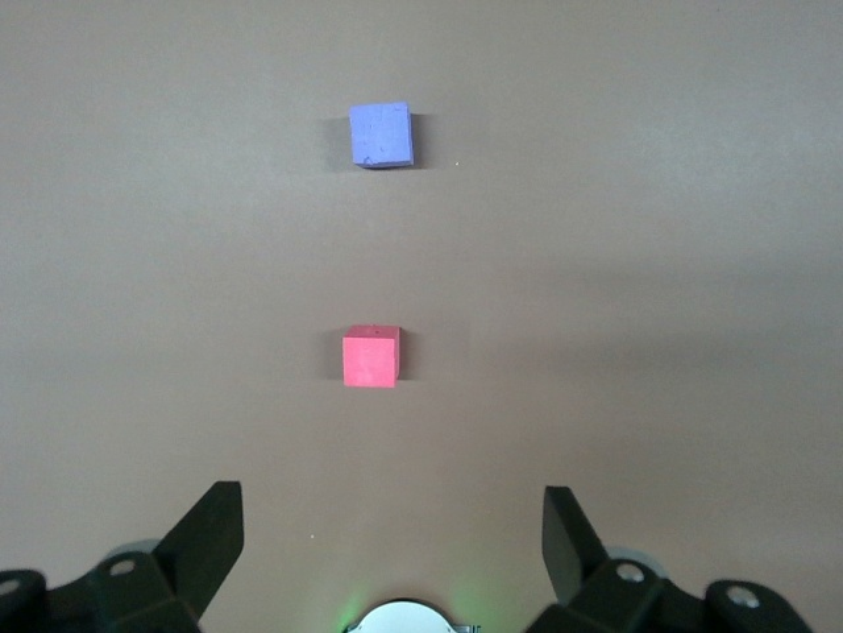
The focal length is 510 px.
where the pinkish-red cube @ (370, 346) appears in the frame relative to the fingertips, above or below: above
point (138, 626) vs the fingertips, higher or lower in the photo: lower
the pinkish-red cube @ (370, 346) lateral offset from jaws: left: 5.3 cm
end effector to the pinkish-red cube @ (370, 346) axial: 41.9 cm
